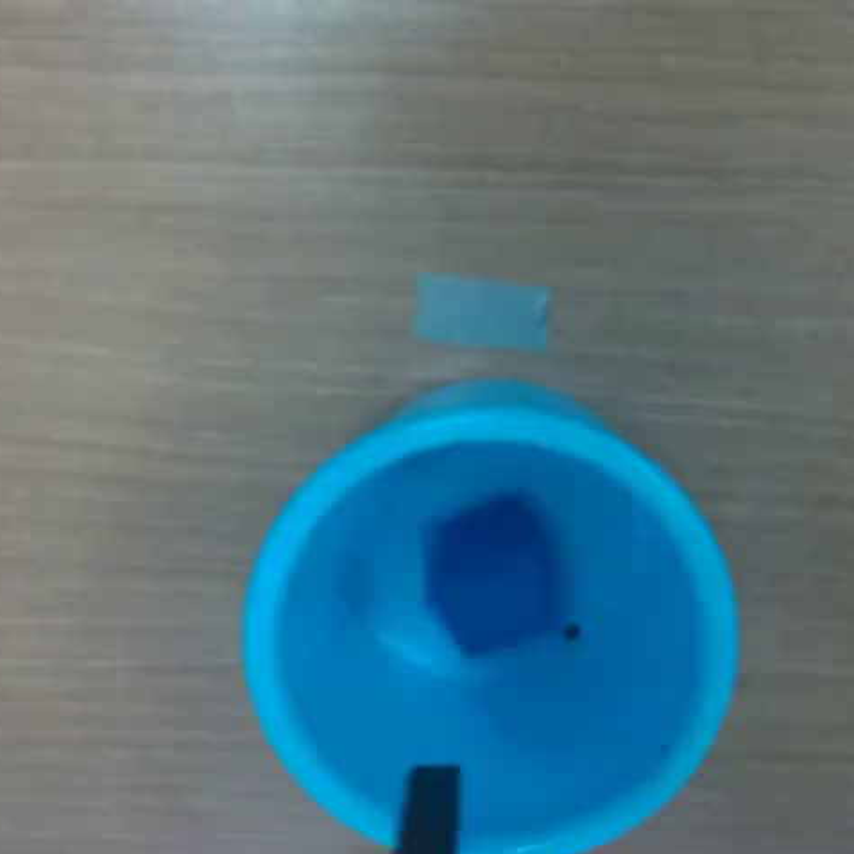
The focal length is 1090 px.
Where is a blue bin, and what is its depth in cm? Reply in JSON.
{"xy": [301, 699], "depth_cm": 23.3}
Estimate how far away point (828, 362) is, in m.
0.279
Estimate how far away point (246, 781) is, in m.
0.311
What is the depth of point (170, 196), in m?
0.269
